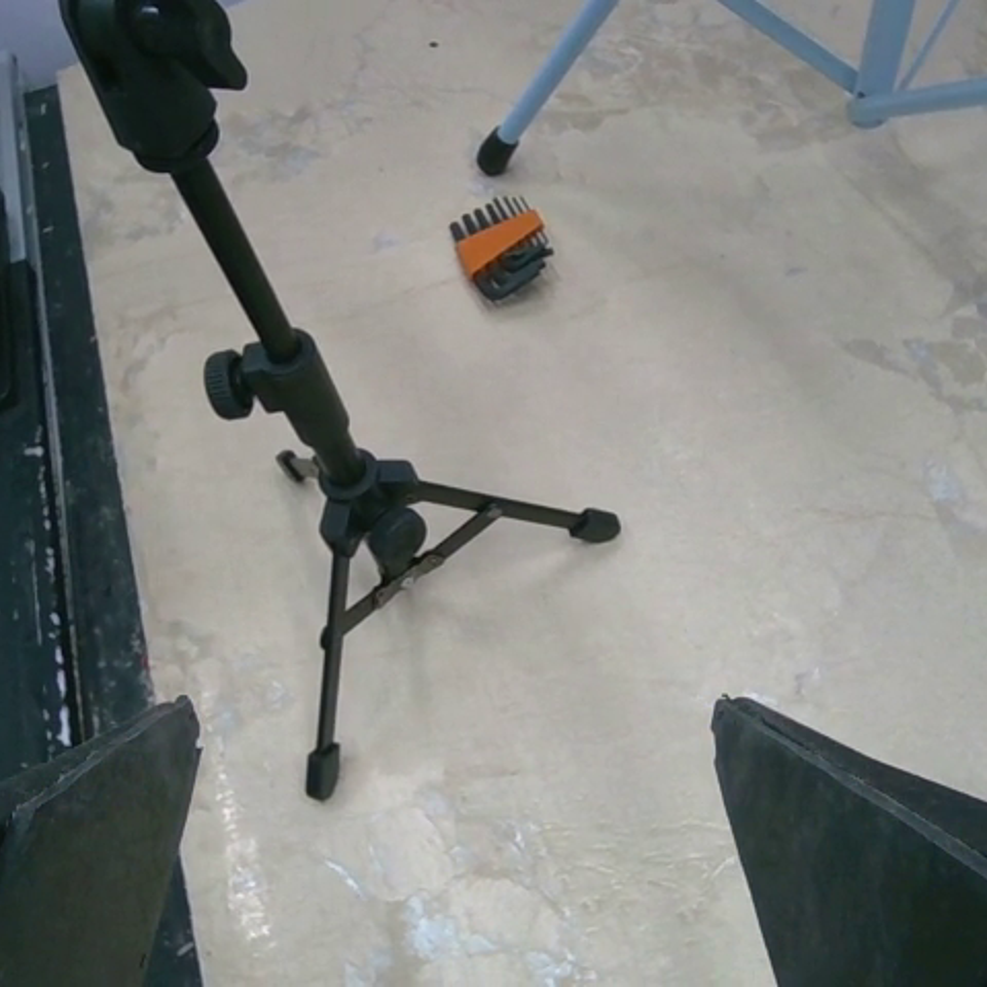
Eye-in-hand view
Do I correct left or right to get aligned with the tripod at <153, 42>?
[A] right [B] left
[B] left
Depth of the tripod at <153, 42> from the viewer?
[A] 0.103 m [B] 0.178 m
[B] 0.178 m
